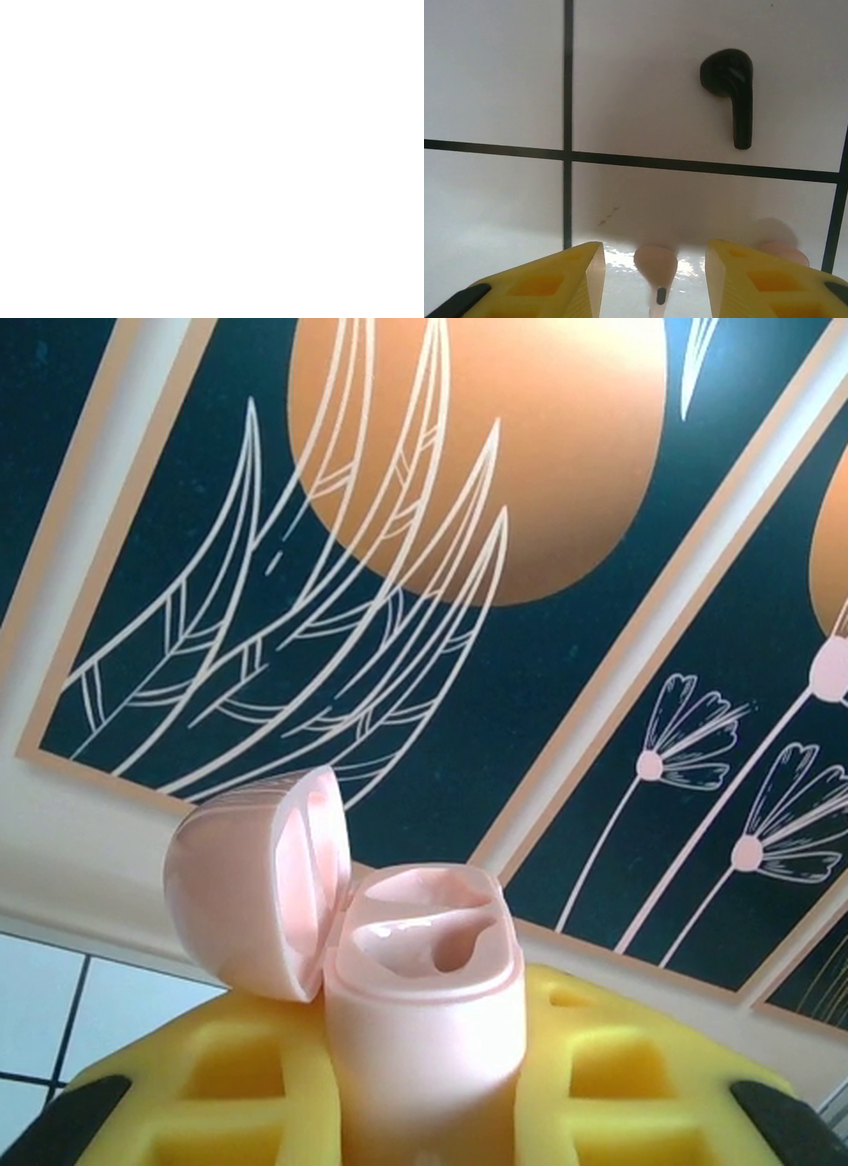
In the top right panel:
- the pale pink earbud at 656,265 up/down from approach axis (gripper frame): 0.6 inches down
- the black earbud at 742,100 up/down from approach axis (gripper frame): 1.9 inches up
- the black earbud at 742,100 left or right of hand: right
